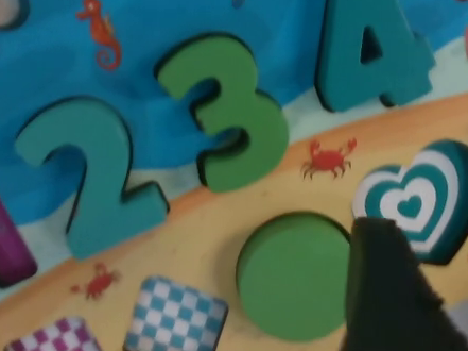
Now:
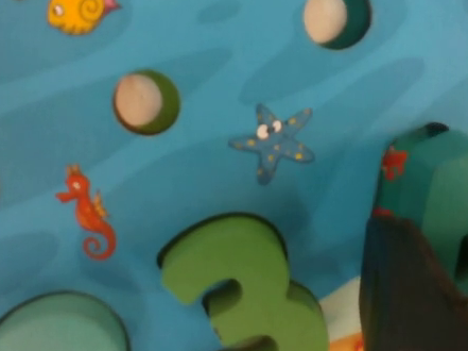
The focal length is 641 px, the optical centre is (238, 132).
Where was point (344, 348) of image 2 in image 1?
[302, 149]
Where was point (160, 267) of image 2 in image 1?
[156, 76]
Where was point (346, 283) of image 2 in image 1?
[303, 92]
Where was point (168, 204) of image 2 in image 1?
[162, 24]
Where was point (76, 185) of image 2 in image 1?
[91, 6]
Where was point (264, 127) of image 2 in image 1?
out of view
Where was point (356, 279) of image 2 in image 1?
[311, 88]
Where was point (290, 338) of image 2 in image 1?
[259, 130]
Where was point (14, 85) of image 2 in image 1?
out of view
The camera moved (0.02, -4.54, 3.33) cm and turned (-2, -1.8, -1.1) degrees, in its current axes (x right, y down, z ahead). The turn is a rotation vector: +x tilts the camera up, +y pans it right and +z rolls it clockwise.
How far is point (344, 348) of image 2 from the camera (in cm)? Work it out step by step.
Same point in image 1: (302, 149)
Lens distortion: small
Corrected for the turn = (302, 149) rotated by (2, 1.8, 1.1) degrees = (322, 128)
Disparity in y = 128 - 348 = -220 px
Pixels from centre = 128 - 132 = -4 px
Depth = (focal length · move down - pixels from centre · move ahead) / disparity = (641 · (-4.54) - (-4) · 3.33) / (-220) = (-2910.14 - (-13.32)) / (-220) = -2896.82 / (-220) = 13.2 cm
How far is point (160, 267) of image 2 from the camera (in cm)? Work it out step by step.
Same point in image 1: (156, 76)
Lens distortion: small
Corrected for the turn = (156, 76) rotated by (2, 1.8, 1.1) degrees = (177, 52)
Disparity in y = 52 - 267 = -215 px
Pixels from centre = 52 - 132 = -80 px
Depth = (focal length · move down - pixels from centre · move ahead) / disparity = (641 · (-4.54) - (-80) · 3.33) / (-215) = (-2910.14 - (-266.4)) / (-215) = -2643.74 / (-215) = 12.3 cm
